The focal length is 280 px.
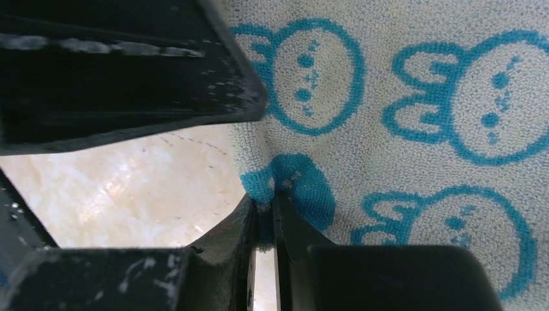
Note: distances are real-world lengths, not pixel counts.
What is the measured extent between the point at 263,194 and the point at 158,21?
0.080 m

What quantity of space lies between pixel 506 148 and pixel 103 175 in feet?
0.722

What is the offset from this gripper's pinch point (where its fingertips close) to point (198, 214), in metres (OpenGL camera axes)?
(-0.042, -0.014, -0.021)

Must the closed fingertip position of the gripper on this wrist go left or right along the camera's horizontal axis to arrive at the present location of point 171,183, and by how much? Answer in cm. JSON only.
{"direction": "left", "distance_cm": 6.0}

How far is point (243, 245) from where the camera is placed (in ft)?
0.279

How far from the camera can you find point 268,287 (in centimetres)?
16.4

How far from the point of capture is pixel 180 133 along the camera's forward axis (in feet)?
0.534

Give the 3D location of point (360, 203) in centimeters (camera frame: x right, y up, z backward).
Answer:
(3.9, -2.1, -12.5)

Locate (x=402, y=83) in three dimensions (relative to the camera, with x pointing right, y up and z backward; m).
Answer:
(0.051, 0.030, -0.111)

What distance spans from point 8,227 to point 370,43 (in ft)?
0.962

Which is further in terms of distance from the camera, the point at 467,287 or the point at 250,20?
the point at 250,20

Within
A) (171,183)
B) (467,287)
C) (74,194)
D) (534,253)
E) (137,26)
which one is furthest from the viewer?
(74,194)

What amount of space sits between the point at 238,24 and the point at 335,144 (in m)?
0.070

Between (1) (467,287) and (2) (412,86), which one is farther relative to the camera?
(2) (412,86)

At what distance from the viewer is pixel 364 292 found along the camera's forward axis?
31 mm

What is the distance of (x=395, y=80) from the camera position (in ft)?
0.367

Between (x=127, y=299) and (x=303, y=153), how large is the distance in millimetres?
103

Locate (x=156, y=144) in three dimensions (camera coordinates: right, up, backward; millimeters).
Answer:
(-72, 8, -170)

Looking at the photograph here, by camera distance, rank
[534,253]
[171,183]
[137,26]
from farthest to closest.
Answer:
[171,183] > [534,253] > [137,26]

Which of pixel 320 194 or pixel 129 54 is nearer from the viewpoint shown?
pixel 129 54

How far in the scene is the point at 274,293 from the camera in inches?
6.43

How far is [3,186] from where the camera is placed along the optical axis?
21.7cm

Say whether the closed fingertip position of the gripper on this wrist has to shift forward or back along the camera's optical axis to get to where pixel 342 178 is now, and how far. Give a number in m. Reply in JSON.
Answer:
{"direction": "back", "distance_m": 0.024}

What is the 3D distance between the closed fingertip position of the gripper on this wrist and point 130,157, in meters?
0.095

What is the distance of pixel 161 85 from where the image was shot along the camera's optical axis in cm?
7.4

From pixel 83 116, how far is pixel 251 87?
49mm

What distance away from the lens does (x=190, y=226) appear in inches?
6.80
